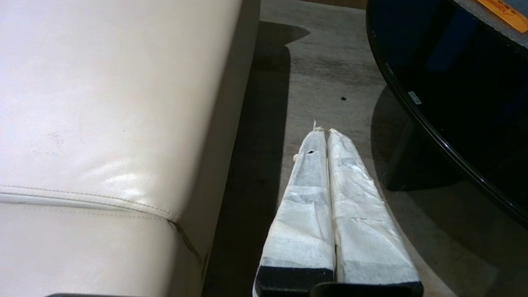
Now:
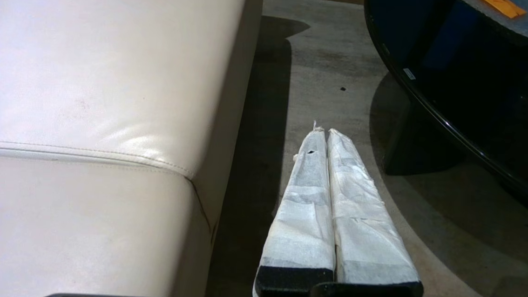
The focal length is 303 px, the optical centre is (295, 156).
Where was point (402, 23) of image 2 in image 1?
[406, 40]
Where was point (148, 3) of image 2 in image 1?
[134, 20]
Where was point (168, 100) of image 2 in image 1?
[151, 132]
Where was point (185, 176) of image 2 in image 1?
[168, 220]
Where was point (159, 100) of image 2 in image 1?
[142, 131]
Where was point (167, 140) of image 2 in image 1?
[149, 179]
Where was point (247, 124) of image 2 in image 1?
[244, 136]
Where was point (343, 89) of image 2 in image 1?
[343, 98]
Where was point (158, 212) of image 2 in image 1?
[135, 266]
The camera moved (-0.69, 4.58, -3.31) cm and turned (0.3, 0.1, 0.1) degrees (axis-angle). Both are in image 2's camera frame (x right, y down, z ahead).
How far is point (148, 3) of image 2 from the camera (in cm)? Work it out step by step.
In image 1: (134, 20)
Lens distortion: small
Corrected for the turn = (134, 20) rotated by (-0.3, -0.1, -0.1) degrees = (133, 22)
Disparity in y = 22 − 3 = 19 px
Pixels from centre = 22 − 156 = -134 px
Depth = (focal length × move down − pixels from centre × move ahead) / disparity = (303 × 4.58 − (-134) × (-3.31)) / 19 = (1387.74 − 443.54) / 19 = 944.2 / 19 = 49.7 cm
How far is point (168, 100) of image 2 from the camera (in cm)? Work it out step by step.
In image 1: (151, 132)
Lens distortion: small
Corrected for the turn = (151, 132) rotated by (-0.3, -0.1, -0.1) degrees = (150, 134)
Disparity in y = 134 − 100 = 34 px
Pixels from centre = 134 − 156 = -22 px
Depth = (focal length × move down − pixels from centre × move ahead) / disparity = (303 × 4.58 − (-22) × (-3.31)) / 34 = (1387.74 − 72.82) / 34 = 1314.92 / 34 = 38.7 cm
